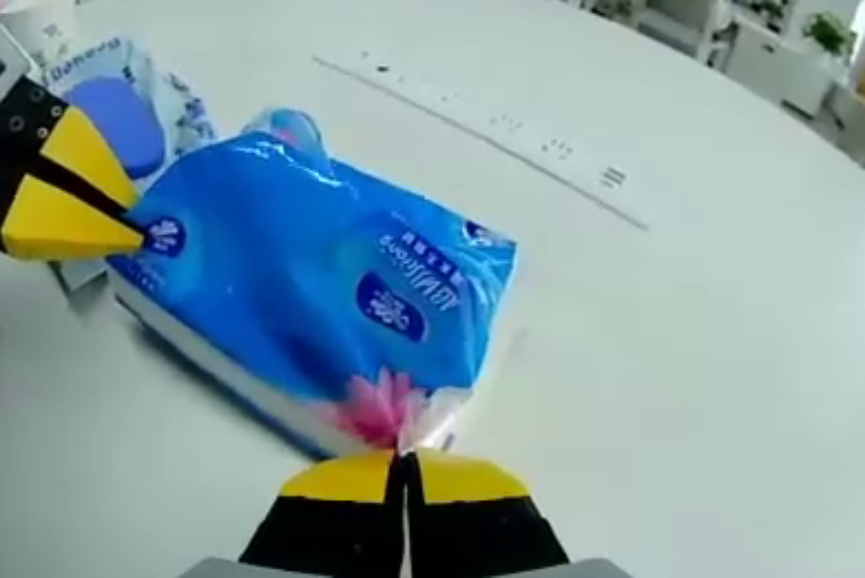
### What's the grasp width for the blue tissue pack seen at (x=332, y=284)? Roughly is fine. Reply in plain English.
In reality, the blue tissue pack seen at (x=332, y=284) is 8 cm wide.

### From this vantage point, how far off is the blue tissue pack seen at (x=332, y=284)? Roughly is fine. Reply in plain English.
The blue tissue pack seen at (x=332, y=284) has a depth from the camera of 13 cm.

